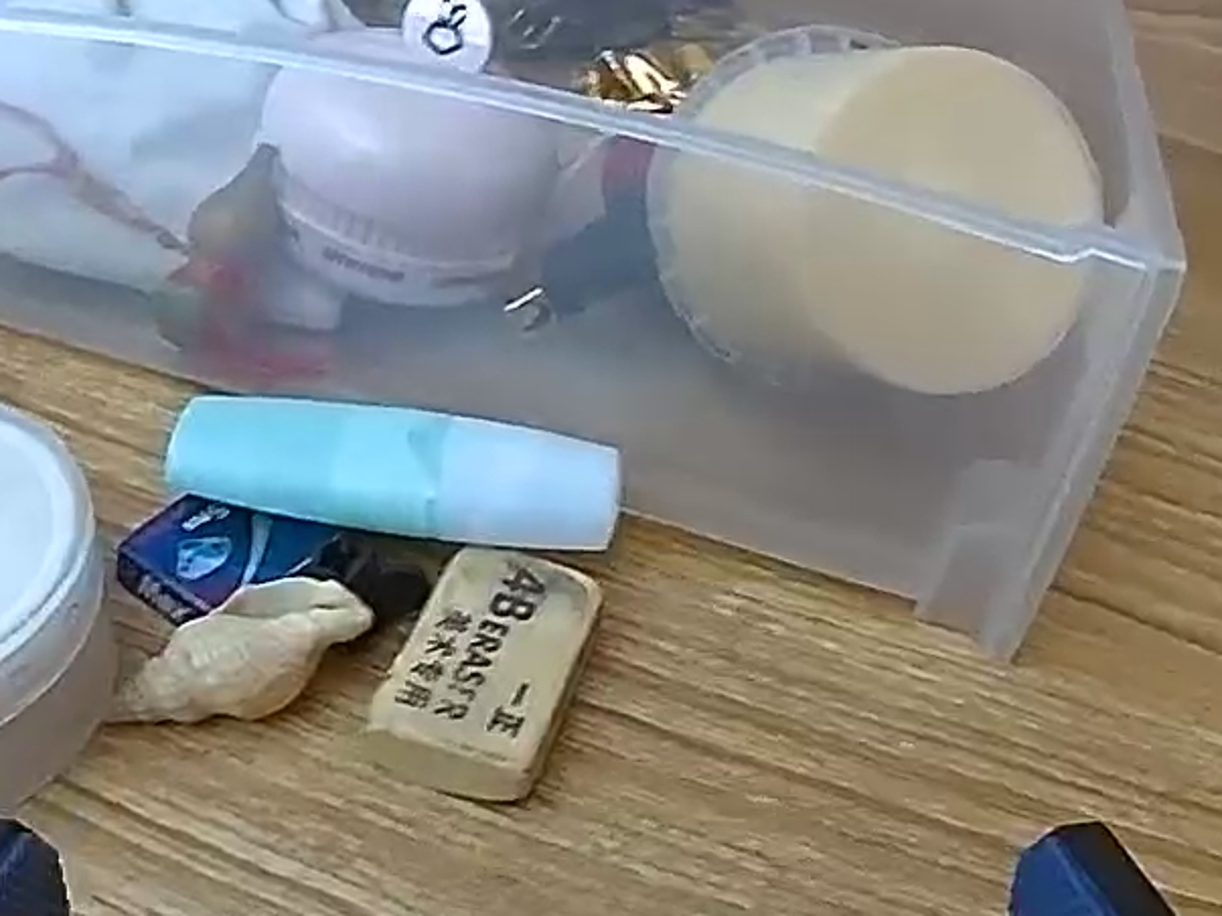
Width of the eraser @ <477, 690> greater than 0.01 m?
yes
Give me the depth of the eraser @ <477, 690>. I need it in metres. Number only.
0.171
